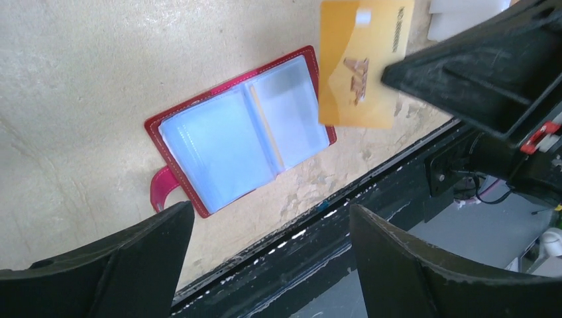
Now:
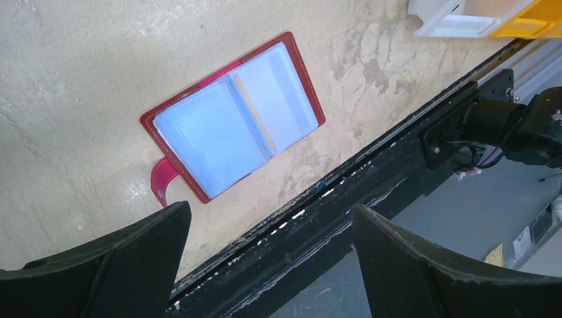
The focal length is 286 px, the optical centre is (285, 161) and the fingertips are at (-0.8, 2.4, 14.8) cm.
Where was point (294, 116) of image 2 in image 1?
[306, 132]
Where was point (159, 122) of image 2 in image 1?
[165, 129]
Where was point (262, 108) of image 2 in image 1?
[275, 122]
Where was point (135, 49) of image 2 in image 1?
[147, 48]
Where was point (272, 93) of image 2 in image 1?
[286, 107]
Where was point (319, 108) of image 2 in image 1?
[332, 126]
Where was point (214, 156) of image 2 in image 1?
[219, 168]
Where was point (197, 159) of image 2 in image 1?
[202, 170]
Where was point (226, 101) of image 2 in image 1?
[239, 112]
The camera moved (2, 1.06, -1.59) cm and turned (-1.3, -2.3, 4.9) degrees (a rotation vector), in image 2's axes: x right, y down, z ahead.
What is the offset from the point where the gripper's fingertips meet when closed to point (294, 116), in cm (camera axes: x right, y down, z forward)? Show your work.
In image 1: (306, 132)
Lens distortion: small
With the camera's turn undone = (306, 132) rotated by (1.3, 2.3, -4.9) degrees = (315, 123)
Shift in x = 315 - 294 = 21 px
Pixels from centre = 315 - 285 = 30 px
Depth = (focal length · move right - pixels from centre · move ahead) / shift = (286 · 2 - 30 · (-1.59)) / 21 = (572 - (-47.7)) / 21 = 619.7 / 21 = 29.5 cm
Right of the camera = (x - centre x) · depth / focal length = (294 - 285) · 29.5 / 286 = 0.9 cm
Down from the camera = (y - centre y) · depth / focal length = (116 - 161) · 29.5 / 286 = -4.6 cm
From the fingertips = (right, down, depth) - fingertips = (0.9, -4.6, 29.5) - (-0.8, 2.4, 14.8) = (1.7, -7.0, 14.7) cm
If I closed now, would that point be between the fingertips? no
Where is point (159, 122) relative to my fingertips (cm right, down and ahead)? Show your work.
In image 1: (165, 129)
Lens distortion: small
With the camera's turn undone = (165, 129) rotated by (1.3, 2.3, -4.9) degrees = (175, 133)
Shift in x = 175 - 159 = 16 px
Pixels from centre = 175 - 285 = -110 px
Depth = (focal length · move right - pixels from centre · move ahead) / shift = (286 · 2 - (-110) · (-1.59)) / 16 = (572 - 174.9) / 16 = 397.1 / 16 = 24.8 cm
Right of the camera = (x - centre x) · depth / focal length = (159 - 285) · 24.8 / 286 = -10.9 cm
Down from the camera = (y - centre y) · depth / focal length = (122 - 161) · 24.8 / 286 = -3.4 cm
From the fingertips = (right, down, depth) - fingertips = (-10.9, -3.4, 24.8) - (-0.8, 2.4, 14.8) = (-10.1, -5.8, 10.0) cm
If I closed now, would that point be between the fingertips? no
